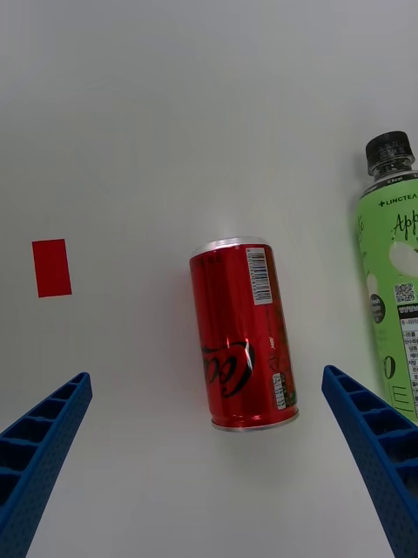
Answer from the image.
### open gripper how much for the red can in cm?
4.8

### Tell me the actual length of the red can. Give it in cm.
10.2

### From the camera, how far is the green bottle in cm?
23.5

